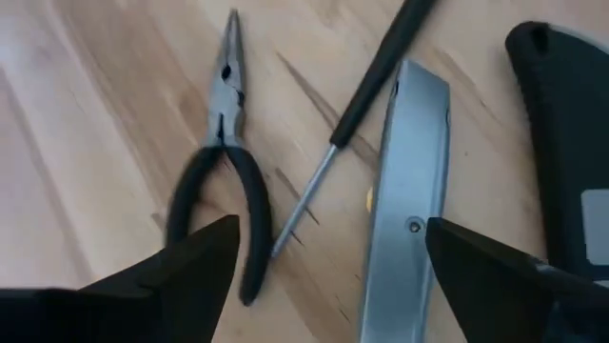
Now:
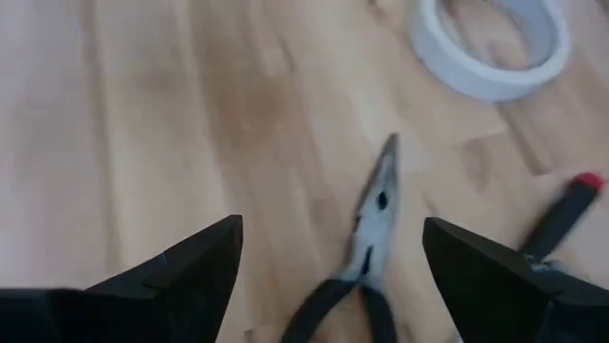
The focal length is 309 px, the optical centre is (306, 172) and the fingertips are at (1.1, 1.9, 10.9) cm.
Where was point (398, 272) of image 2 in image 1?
[257, 126]
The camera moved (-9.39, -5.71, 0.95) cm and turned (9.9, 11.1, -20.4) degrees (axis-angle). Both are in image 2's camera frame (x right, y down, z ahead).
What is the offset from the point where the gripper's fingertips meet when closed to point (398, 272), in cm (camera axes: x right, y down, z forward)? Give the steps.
Same point in image 1: (257, 126)
Lens distortion: small
With the camera's turn undone = (257, 126) rotated by (-9.9, -11.1, 20.4) degrees = (206, 152)
Parallax in x = 206 - 398 = -192 px
Pixels from centre = 206 - 306 = -100 px
Depth = (focal length × move right - pixels from centre × move ahead) / parallax = (309 × (-9.39) - (-100) × 0.95) / (-192) = (-2901.51 - (-95)) / (-192) = -2806.51 / (-192) = 14.6 cm
Right of the camera = (x - centre x) × depth / focal length = (398 - 306) × 14.6 / 309 = 4.3 cm
Down from the camera = (y - centre y) × depth / focal length = (272 - 172) × 14.6 / 309 = 4.7 cm
From the fingertips = (right, down, depth) - fingertips = (4.3, 4.7, 14.6) - (1.1, 1.9, 10.9) = (3.2, 2.8, 3.7) cm
Would the fingertips close on that exact spot? no
